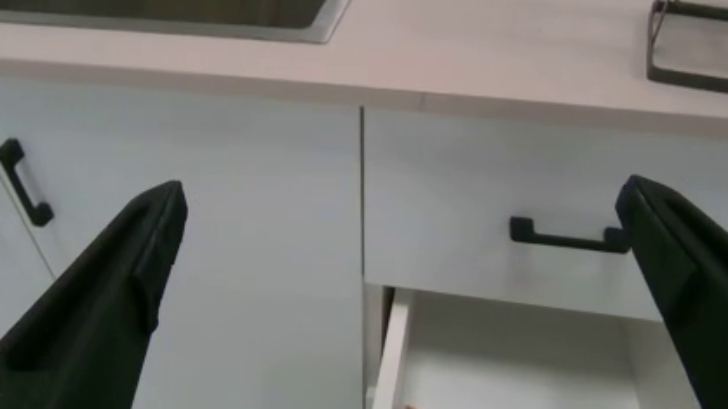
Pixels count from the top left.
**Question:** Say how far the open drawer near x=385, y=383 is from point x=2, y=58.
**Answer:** ~0.447 m

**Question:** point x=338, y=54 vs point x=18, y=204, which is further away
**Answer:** Point x=18, y=204

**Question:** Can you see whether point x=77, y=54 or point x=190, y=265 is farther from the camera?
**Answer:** Point x=190, y=265

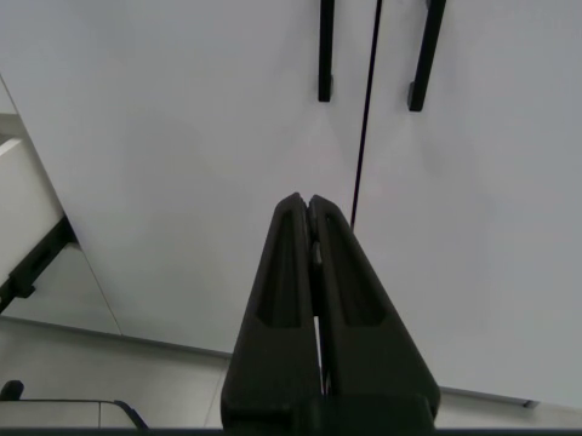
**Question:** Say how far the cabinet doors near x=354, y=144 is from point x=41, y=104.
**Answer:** ~0.342 m

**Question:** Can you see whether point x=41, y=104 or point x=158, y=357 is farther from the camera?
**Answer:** Point x=158, y=357

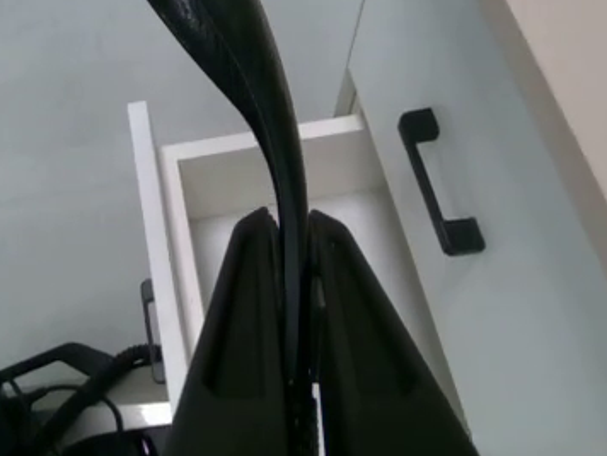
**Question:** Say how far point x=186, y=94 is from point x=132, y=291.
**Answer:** ~0.429 m

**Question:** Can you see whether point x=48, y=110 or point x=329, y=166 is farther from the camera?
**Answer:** Point x=48, y=110

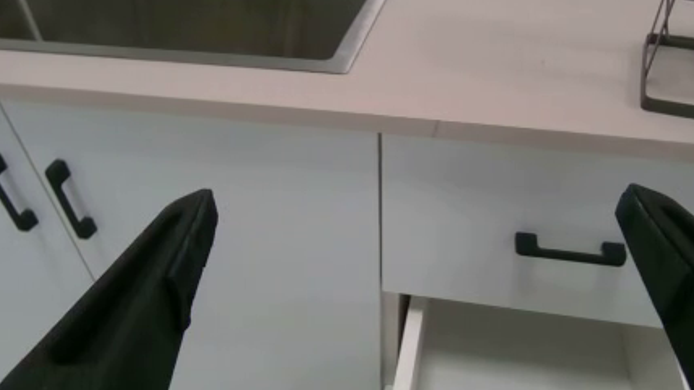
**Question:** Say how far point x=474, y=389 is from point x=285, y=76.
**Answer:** ~0.467 m

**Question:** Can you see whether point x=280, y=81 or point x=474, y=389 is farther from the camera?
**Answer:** Point x=474, y=389

